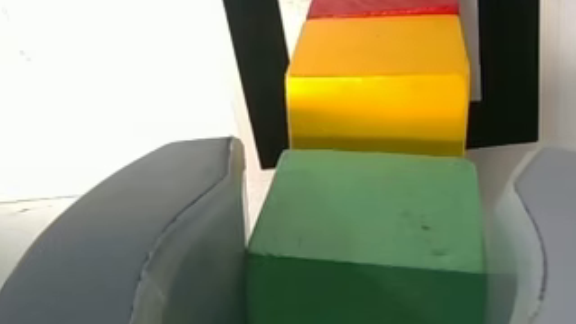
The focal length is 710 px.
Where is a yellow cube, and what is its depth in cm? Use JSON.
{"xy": [375, 83], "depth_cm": 15.2}
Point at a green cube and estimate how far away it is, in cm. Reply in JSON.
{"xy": [366, 249], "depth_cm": 11.3}
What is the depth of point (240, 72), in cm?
24.3
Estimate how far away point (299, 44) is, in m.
0.173
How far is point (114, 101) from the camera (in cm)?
25.8
